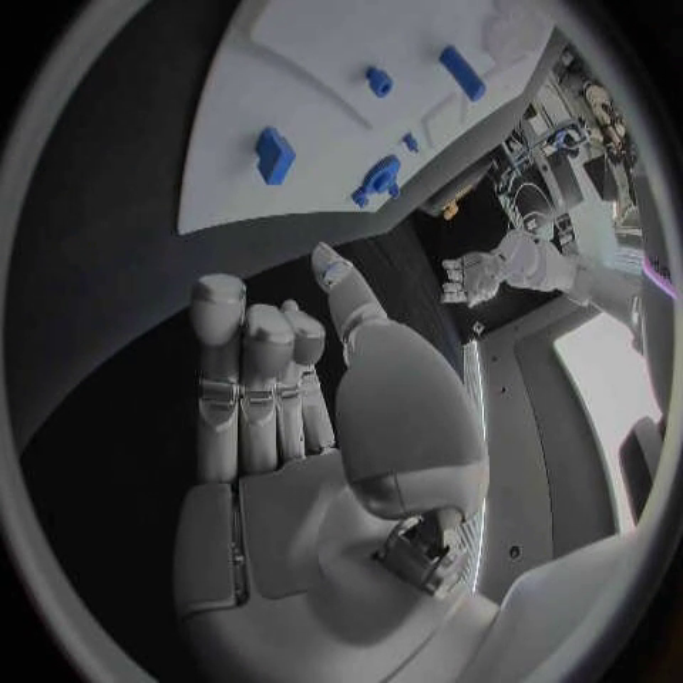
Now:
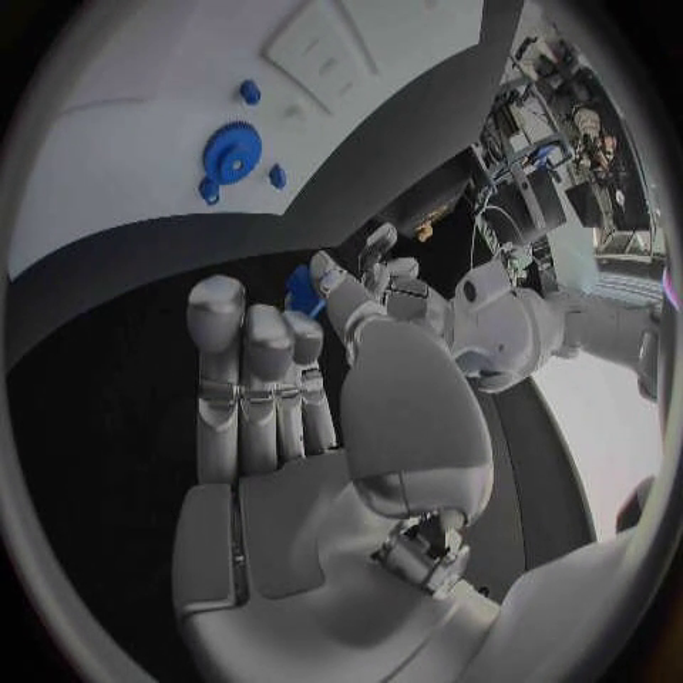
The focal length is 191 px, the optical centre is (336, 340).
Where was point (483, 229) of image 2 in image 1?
[505, 206]
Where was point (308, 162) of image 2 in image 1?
[405, 177]
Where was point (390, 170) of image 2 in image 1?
[443, 172]
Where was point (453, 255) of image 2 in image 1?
[477, 231]
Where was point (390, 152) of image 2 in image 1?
[448, 162]
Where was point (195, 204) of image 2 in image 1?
[342, 203]
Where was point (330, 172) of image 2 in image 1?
[411, 180]
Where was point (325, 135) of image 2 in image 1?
[421, 160]
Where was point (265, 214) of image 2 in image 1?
[365, 211]
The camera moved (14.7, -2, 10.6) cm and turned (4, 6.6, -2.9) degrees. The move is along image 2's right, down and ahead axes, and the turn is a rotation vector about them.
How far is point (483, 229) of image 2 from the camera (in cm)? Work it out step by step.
In image 1: (505, 206)
Lens distortion: too large to triangulate
Estimated depth ≈ 157.3 cm
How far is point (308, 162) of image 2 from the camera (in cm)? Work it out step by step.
In image 1: (405, 177)
Lens distortion: too large to triangulate
Estimated depth ≈ 22.6 cm
